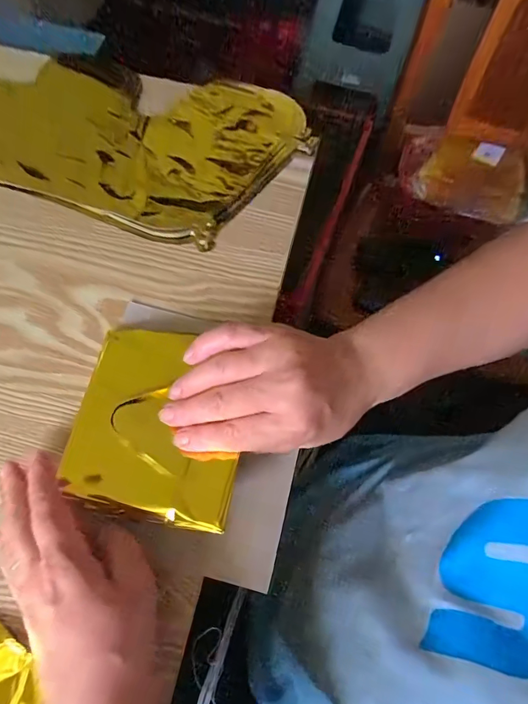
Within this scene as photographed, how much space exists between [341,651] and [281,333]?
0.202m

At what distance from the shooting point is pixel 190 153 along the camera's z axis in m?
0.453

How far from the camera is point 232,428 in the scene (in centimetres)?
24.8

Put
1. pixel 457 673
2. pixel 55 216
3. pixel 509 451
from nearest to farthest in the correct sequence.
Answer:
pixel 457 673 < pixel 509 451 < pixel 55 216

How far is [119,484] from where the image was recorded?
10.25 inches

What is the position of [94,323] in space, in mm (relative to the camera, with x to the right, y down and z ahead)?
(-143, -21, 348)

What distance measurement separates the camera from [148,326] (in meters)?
0.351

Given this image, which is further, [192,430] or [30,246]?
[30,246]

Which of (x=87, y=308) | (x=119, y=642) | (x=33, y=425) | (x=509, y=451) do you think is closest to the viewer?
(x=119, y=642)

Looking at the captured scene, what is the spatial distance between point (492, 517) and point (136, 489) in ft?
0.651

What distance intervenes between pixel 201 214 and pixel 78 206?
0.377 ft

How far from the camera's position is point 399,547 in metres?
0.260

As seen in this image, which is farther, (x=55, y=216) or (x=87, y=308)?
(x=55, y=216)

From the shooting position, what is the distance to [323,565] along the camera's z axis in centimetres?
31.2

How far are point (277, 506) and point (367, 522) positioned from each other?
3.40 inches

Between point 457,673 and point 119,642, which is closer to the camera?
point 457,673

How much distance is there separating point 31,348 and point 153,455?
149 mm

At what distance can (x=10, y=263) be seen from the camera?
370mm

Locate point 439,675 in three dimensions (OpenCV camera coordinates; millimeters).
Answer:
(76, 141, 167)

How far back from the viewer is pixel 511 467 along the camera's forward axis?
0.210 meters

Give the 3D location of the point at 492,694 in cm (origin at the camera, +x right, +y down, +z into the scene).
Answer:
(8.7, 13.2, 14.8)

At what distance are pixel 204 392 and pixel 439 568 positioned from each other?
0.161 meters

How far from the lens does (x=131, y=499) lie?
25.4 centimetres
